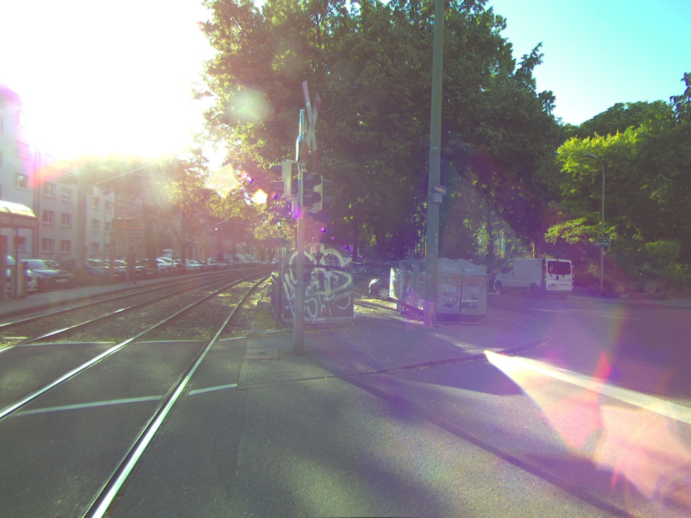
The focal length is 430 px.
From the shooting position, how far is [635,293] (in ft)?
65.7

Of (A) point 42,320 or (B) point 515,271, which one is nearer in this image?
(A) point 42,320

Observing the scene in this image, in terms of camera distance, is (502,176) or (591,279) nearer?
(502,176)

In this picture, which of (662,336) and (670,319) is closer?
(662,336)

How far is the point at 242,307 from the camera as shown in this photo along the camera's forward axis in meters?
13.7

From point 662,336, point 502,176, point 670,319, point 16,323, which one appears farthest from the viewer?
point 502,176

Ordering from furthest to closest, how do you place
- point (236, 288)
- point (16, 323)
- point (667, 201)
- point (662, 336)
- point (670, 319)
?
point (667, 201), point (236, 288), point (670, 319), point (16, 323), point (662, 336)

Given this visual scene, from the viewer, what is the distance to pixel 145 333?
826cm

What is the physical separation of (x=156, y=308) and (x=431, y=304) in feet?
27.2

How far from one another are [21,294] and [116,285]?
15.7 feet

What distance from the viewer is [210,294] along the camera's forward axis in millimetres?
18296

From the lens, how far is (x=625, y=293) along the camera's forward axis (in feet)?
66.6

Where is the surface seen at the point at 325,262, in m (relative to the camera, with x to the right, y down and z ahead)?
(-0.44, 0.08, 9.71)

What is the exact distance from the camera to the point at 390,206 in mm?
21565

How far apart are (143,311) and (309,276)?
5.66m

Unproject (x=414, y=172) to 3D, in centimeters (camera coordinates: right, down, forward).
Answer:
(266, -316, 1610)

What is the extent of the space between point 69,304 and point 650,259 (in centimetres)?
2841

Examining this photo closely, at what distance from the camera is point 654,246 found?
82.2 ft

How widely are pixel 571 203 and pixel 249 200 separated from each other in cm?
4000

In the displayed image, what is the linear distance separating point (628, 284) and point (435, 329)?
1716 cm

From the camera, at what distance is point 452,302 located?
10405mm

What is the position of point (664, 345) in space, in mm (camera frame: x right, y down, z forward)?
(5837, 1534, 7434)

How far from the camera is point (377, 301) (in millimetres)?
14177
